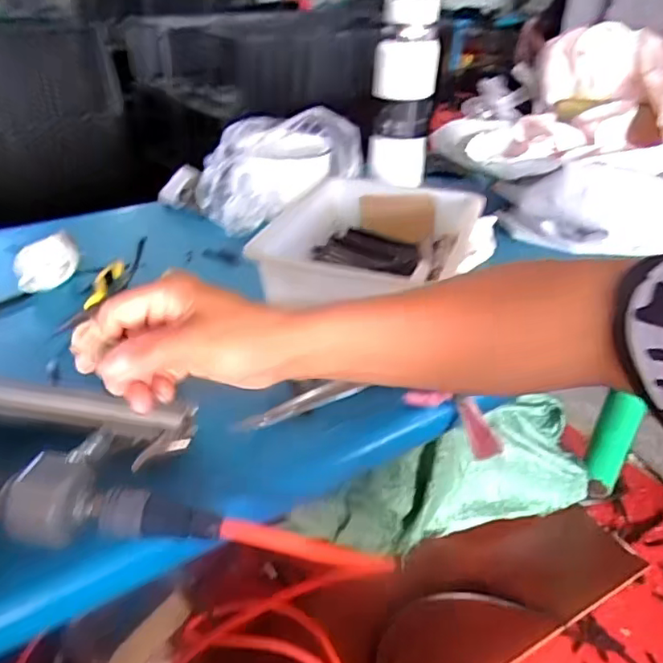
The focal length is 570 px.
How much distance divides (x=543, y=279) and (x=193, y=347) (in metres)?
0.204

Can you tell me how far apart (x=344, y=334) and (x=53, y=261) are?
435mm

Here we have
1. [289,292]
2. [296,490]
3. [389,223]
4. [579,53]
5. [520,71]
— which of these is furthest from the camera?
[520,71]

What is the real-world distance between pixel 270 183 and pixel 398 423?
47.4 centimetres

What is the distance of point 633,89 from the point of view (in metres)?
0.865

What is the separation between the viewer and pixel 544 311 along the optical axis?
1.115ft

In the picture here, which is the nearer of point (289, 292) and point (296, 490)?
point (296, 490)

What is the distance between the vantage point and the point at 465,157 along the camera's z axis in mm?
799

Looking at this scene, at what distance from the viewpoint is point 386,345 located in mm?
338

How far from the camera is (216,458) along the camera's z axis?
425mm

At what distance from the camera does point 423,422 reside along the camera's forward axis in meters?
0.479

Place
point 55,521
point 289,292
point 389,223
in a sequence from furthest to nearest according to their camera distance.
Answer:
1. point 389,223
2. point 289,292
3. point 55,521

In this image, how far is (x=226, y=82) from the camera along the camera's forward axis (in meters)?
1.686

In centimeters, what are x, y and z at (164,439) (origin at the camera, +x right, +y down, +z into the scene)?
(-11.9, 7.7, 40.0)

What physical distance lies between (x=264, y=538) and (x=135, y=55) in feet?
6.200

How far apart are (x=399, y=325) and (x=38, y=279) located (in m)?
0.464

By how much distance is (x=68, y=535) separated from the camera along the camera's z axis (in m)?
0.336

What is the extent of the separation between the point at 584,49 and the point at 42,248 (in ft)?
2.622

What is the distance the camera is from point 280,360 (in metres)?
0.321

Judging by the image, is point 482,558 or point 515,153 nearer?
point 515,153

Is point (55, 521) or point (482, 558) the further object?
point (482, 558)

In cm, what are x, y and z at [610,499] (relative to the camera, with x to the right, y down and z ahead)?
(49.6, 30.0, 105.1)

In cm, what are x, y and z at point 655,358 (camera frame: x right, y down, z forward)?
(15.7, 1.3, 28.8)
